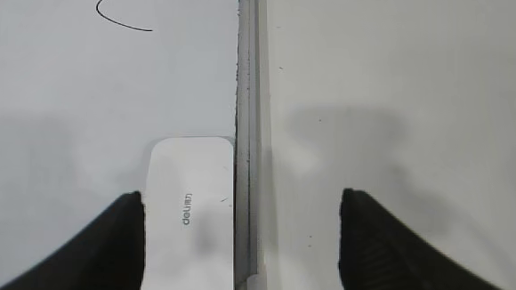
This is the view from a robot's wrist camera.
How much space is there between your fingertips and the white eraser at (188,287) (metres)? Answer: Around 0.172m to the white eraser at (188,287).
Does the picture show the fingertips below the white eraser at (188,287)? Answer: No.
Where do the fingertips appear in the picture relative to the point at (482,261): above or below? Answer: In the picture, the fingertips are above the point at (482,261).
